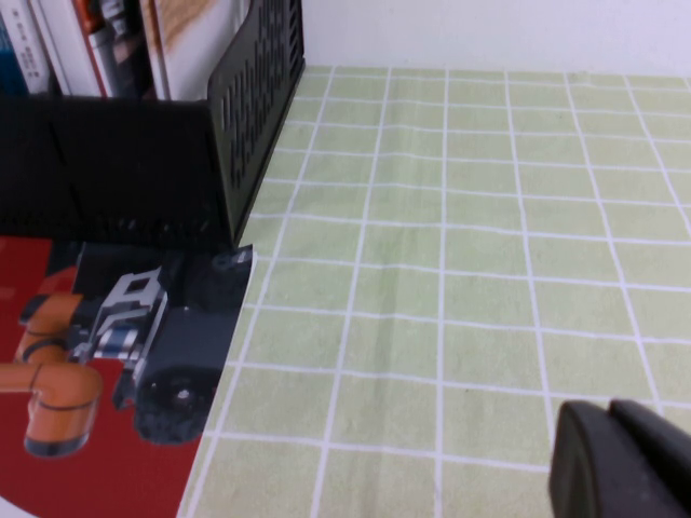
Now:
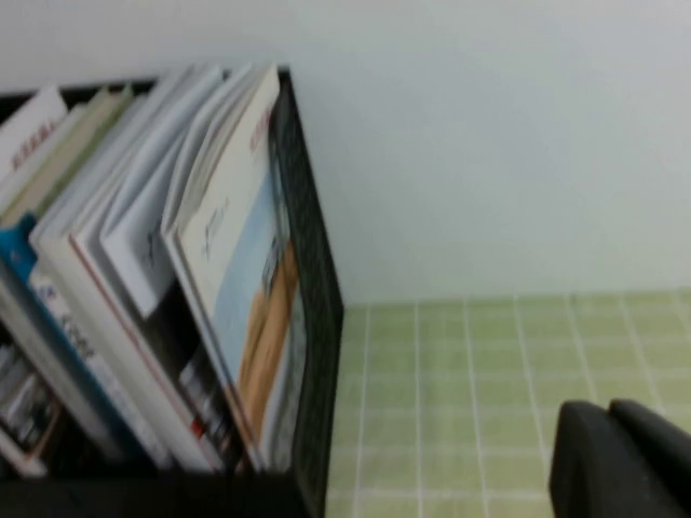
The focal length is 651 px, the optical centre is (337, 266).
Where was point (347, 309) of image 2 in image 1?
[308, 65]
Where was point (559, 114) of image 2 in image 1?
out of view
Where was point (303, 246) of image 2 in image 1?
out of view
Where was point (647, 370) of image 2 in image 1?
[652, 139]
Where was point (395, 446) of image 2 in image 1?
[343, 180]
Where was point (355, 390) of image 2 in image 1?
[304, 132]
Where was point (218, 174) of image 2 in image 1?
out of view
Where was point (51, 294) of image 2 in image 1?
out of view
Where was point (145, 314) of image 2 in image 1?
out of view
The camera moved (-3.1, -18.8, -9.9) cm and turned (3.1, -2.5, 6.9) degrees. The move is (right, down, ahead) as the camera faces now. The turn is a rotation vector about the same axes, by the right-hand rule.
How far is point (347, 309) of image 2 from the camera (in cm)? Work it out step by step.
Same point in image 1: (308, 65)
Lens distortion: small
With the camera's turn undone = (308, 65) rotated by (-3.1, 2.5, -6.9) degrees = (315, 106)
Disparity in y = 106 - 309 = -203 px
Pixels from centre = 106 - 266 = -160 px
Depth = (focal length × move down - pixels from centre × move ahead) / disparity = (651 × (-18.8) - (-160) × (-9.9)) / (-203) = (-12238.8 - 1584) / (-203) = -13822.8 / (-203) = 68.1 cm
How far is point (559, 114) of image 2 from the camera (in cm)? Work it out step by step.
Same point in image 1: out of view, so can't triangulate
Depth by eye ≈ 53.1 cm
